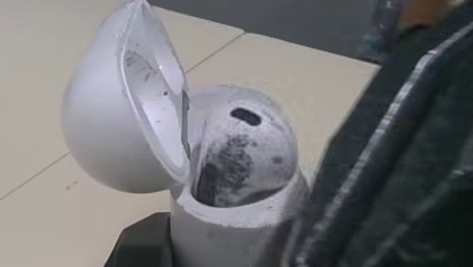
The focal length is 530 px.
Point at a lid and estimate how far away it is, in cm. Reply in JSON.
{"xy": [126, 94], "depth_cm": 6.4}
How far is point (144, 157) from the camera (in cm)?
6.7
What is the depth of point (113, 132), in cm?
6.6
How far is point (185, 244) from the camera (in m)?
0.074
